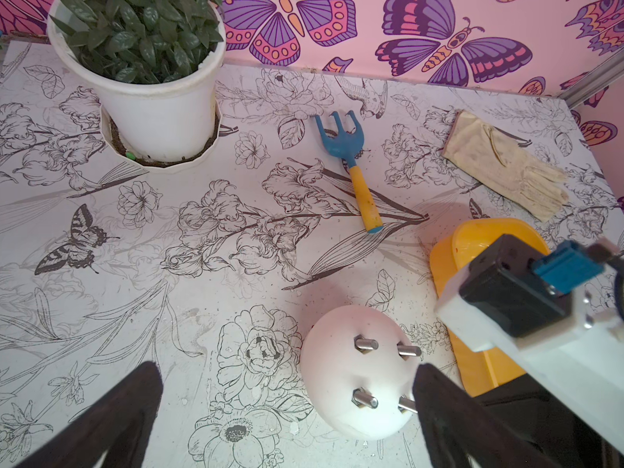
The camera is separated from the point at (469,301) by 13.2 cm.
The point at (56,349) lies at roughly 26.2 cm from the camera.
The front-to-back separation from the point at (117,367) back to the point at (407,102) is 26.3 cm.
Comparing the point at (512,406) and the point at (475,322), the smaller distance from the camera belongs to the point at (475,322).
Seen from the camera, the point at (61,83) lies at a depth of 35.6 cm.
